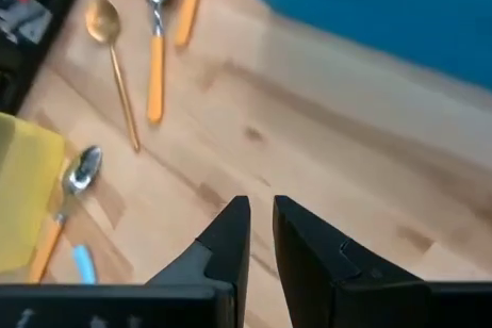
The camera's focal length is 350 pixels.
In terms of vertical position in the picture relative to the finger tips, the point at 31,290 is further down.
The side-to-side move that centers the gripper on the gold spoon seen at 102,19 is 17 cm left.
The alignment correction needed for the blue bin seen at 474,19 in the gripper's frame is 15 cm right and 6 cm up.
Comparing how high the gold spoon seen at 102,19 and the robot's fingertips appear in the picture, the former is higher.
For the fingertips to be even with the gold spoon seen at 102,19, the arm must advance 35 cm.
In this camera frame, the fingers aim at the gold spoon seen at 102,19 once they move up.
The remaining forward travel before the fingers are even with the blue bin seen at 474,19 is 15 cm.
